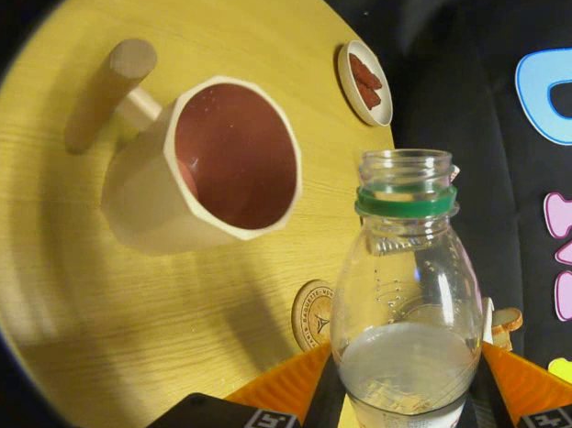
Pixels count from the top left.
Which would the camera see as farther away: point [314, 363] or the black booth cloth near [476, 107]? the black booth cloth near [476, 107]
What distance separates the small white dish near [364, 83] from the camera? A rough figure will do. 58 cm
What's the range from the camera to point [218, 337]? A rough figure will do. 24 cm
Straight-line distance, the black booth cloth near [476, 107] to the small white dish near [364, 83]? A rough figure will do. 28 cm
How far back from the lens is point [404, 7]? A rough figure will do. 69 cm
I'd like the distance from the camera to point [456, 162]. A rough figure will do. 60 cm
What depth does the camera see point [345, 117] at? A rough figure will do. 53 cm
